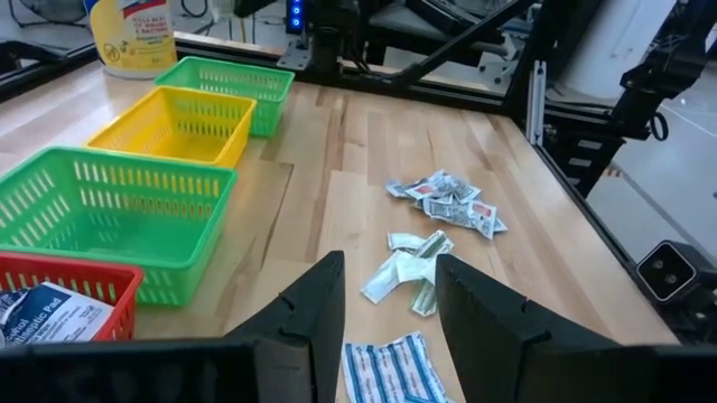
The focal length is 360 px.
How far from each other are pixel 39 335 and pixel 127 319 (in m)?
0.037

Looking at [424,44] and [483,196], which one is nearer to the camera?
[483,196]

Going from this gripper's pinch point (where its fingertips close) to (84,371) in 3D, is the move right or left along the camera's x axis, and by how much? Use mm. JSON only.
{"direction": "left", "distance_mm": 38}

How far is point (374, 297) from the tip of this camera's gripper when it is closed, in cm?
19.3

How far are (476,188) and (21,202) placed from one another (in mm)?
423

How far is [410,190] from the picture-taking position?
41.6cm

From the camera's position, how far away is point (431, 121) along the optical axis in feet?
1.994

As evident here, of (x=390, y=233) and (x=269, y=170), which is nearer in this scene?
(x=390, y=233)

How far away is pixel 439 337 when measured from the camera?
0.901 ft

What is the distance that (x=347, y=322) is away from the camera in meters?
0.272

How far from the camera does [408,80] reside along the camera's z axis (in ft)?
2.154

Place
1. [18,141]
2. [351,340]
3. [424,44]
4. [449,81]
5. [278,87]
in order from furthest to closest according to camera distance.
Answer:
1. [424,44]
2. [449,81]
3. [278,87]
4. [18,141]
5. [351,340]

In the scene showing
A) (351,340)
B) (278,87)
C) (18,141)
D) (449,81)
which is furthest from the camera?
(449,81)

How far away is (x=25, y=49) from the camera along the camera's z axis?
0.491 meters

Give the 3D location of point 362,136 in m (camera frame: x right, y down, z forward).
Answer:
(0.001, -0.099, 0.521)

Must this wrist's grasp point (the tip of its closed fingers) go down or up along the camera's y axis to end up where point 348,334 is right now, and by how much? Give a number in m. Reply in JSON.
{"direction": "down", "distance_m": 0.075}

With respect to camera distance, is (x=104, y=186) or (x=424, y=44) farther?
(x=424, y=44)

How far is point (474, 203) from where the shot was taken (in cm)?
41.7

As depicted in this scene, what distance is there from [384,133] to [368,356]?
1.174ft

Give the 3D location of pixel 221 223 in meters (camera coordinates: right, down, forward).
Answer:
(-0.117, 0.015, 0.302)

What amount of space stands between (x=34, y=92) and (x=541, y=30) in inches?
29.63

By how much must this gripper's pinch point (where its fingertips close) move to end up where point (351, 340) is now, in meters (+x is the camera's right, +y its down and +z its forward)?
(-0.018, 0.079, 0.151)

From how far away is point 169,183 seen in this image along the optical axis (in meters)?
0.304

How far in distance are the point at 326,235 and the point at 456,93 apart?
1.532ft

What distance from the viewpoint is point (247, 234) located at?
1.079ft

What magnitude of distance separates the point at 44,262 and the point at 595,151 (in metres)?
0.828

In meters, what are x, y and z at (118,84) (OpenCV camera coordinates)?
(-0.356, -0.177, 0.526)
